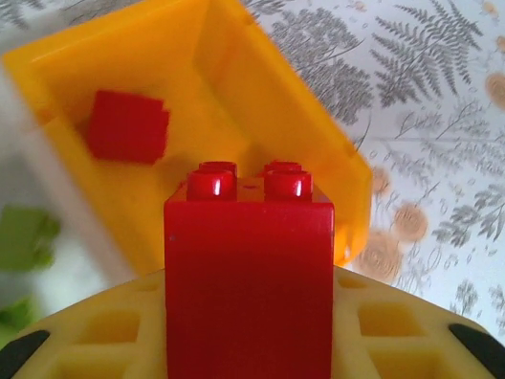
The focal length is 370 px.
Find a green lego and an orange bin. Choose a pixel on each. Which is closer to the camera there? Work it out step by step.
Green lego: pixel (28, 230), depth ≈ 18.1 cm
Orange bin: pixel (186, 48), depth ≈ 23.5 cm
Depths: 18.1 < 23.5
Closer to the camera: green lego
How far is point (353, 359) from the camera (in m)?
0.06
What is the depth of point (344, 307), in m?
0.07
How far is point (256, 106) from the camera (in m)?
0.23
